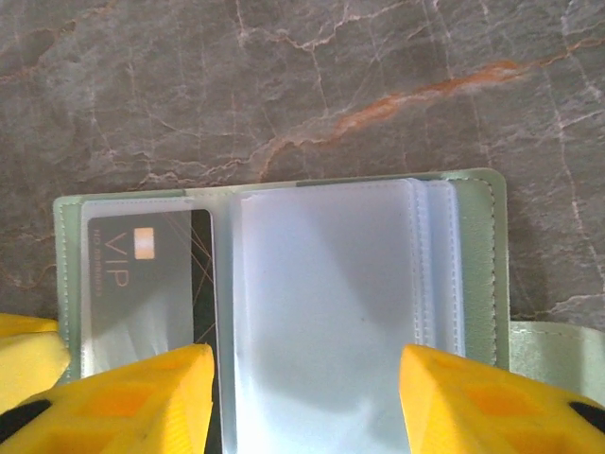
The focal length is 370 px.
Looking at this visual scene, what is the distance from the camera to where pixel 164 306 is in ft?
0.412

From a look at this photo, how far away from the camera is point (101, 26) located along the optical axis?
0.151 m

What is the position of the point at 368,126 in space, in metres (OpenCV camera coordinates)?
(0.019, -0.030, 0.113)

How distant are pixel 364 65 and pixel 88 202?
110 millimetres

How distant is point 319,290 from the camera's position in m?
0.106

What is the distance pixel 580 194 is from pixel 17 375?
0.176 m

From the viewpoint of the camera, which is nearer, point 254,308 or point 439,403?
point 439,403

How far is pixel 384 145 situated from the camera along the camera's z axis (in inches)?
4.40

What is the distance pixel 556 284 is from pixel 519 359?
22 mm

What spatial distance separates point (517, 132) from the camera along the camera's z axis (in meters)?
0.099

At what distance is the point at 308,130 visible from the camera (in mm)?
120

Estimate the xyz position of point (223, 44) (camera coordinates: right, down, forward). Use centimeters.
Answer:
(-3.0, -6.4, 13.1)

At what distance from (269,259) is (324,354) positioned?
3.1cm

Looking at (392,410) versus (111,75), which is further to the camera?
(111,75)

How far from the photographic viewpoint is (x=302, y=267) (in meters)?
0.107

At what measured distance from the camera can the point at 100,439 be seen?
58 millimetres
